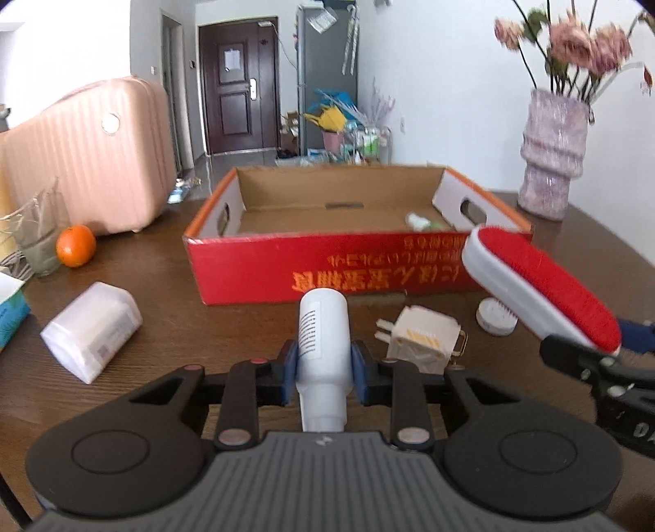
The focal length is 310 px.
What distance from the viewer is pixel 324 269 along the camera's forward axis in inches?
10.02

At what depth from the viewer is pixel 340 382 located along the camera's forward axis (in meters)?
0.127

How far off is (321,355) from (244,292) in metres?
0.149

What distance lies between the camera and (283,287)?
0.263 metres

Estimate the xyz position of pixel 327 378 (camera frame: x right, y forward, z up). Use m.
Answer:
(0.001, 0.127, -0.046)

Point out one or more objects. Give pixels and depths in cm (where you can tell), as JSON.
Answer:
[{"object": "white packet", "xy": [92, 327], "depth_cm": 18.9}, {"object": "pink suitcase", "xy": [90, 156], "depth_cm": 31.0}, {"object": "glass", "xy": [39, 237]}, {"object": "red cardboard box", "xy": [328, 270], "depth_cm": 25.5}, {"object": "white round lid", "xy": [495, 317], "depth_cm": 24.0}, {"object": "white bottle", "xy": [321, 348], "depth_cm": 13.6}]

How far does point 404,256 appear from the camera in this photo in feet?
0.831

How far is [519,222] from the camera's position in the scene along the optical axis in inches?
10.67

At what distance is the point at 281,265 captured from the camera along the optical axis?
0.248 m

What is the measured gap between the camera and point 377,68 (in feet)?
6.313

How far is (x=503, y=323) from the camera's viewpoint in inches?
9.25

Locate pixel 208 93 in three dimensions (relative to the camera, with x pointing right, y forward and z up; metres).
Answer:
(-1.722, 3.717, 2.632)

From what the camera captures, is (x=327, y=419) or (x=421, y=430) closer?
(x=421, y=430)

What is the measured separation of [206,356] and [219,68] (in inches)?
185.65

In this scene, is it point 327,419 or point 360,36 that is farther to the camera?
point 360,36

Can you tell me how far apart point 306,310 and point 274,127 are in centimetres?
463.2

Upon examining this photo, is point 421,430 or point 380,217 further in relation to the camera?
point 380,217

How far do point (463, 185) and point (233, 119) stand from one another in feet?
14.761
